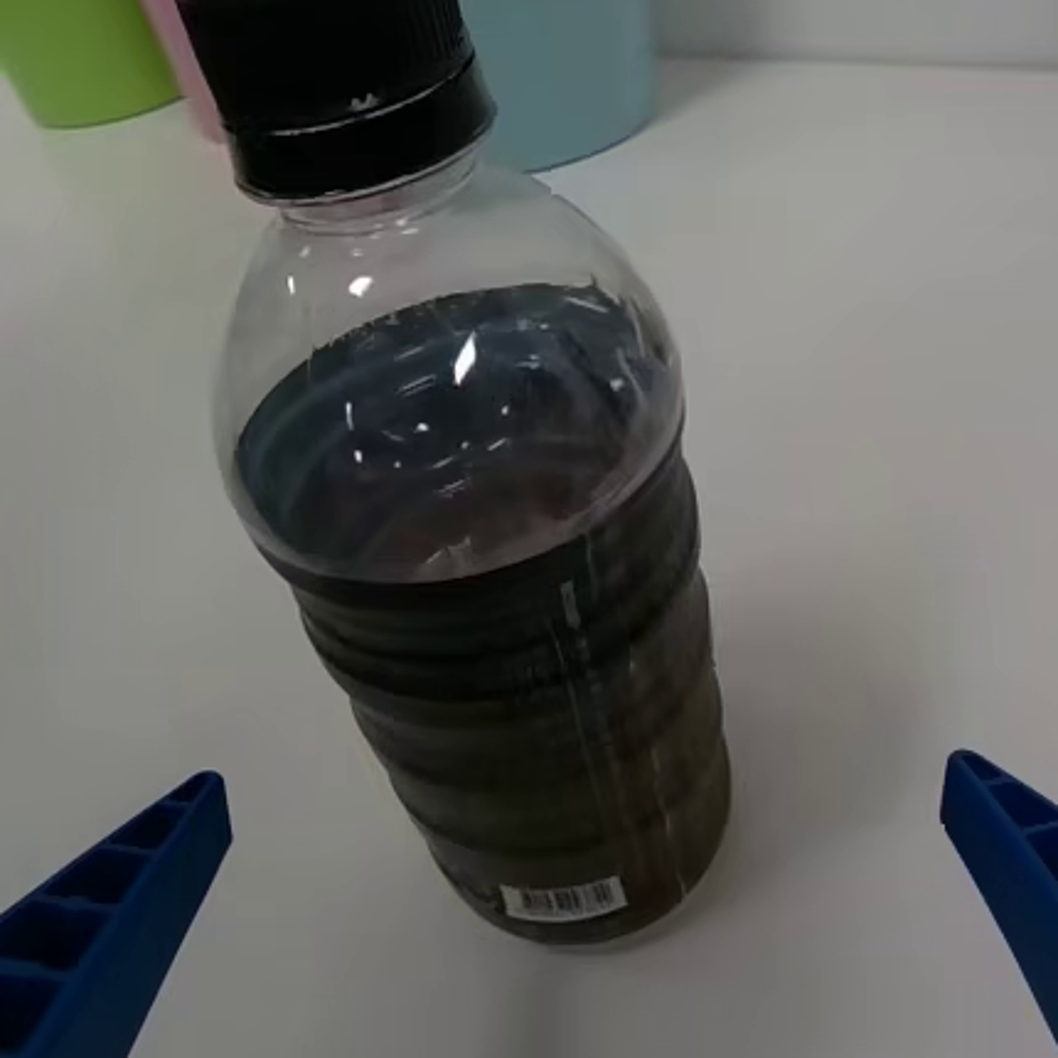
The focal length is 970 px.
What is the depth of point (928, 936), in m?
0.194
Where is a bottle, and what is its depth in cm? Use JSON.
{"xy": [481, 537], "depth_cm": 12.2}
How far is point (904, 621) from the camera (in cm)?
25.1
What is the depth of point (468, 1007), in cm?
19.8
